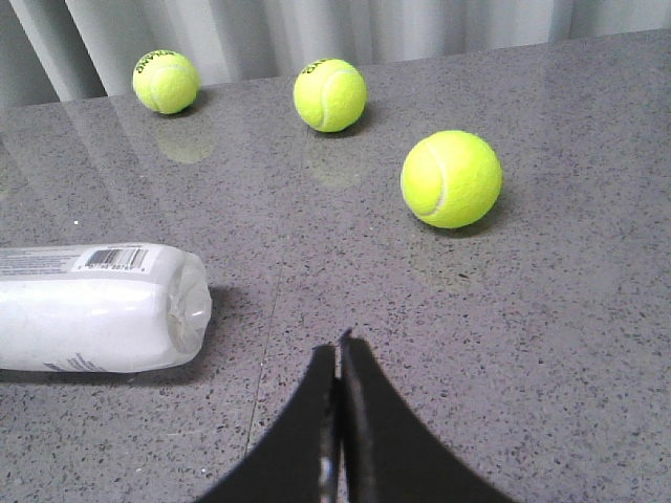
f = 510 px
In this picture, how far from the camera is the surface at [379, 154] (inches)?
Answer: ~18.0 inches
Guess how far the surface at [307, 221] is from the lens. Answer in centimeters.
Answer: ~39.8 centimeters
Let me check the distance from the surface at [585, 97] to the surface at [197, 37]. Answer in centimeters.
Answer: ~42.3 centimeters
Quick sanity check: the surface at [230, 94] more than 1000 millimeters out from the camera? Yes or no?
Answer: no
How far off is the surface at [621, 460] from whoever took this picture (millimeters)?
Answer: ~233 millimeters
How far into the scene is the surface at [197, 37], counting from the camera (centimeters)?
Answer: ~60.6 centimeters
